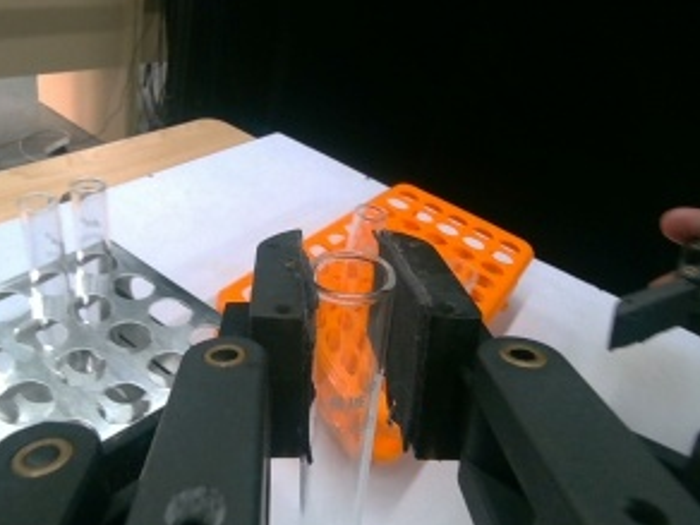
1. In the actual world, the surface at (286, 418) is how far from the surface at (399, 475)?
About 21.6 centimeters.
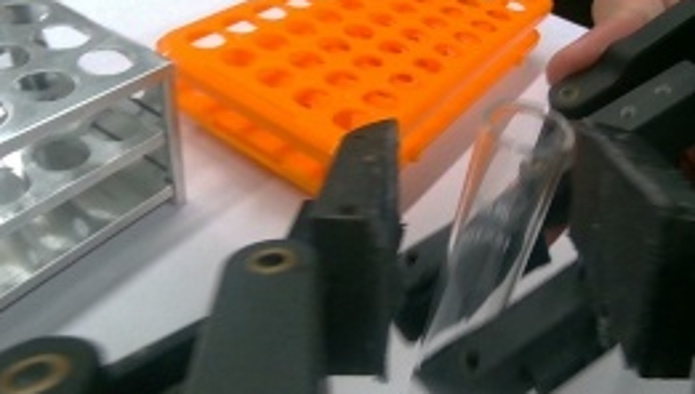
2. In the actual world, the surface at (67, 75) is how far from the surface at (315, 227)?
About 17.1 centimeters.
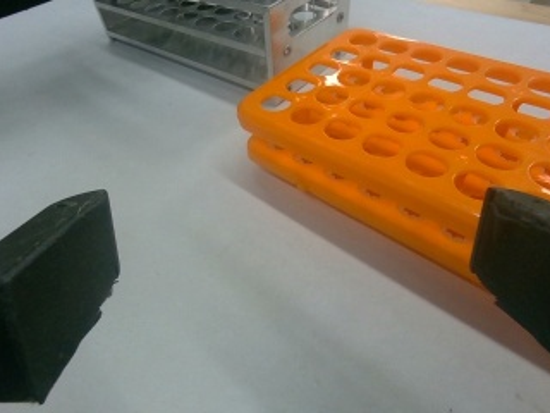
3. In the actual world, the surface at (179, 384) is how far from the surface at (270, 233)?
About 8.9 centimeters.
